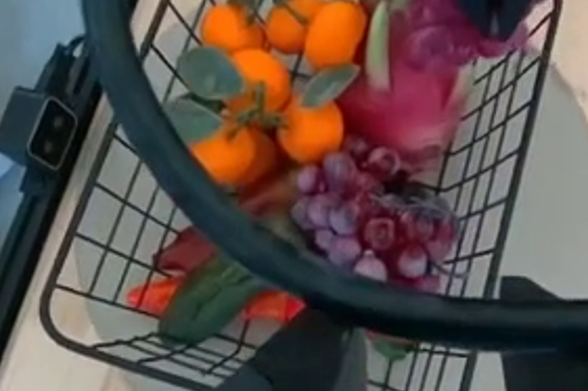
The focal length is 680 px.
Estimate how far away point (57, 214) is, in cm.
48.9
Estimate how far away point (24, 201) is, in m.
0.484
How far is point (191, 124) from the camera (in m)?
0.392
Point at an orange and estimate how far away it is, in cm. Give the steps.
Location: (335, 34)
Endpoints: (326, 66), (345, 0)
Span in pixels = sqrt((345 - 326)^2 + (66 - 0)^2) = 69 px
Physical span: about 4.0 cm
Distance = focal length * physical span / span in pixels = 680 * 4.0 / 69 = 39.4 cm
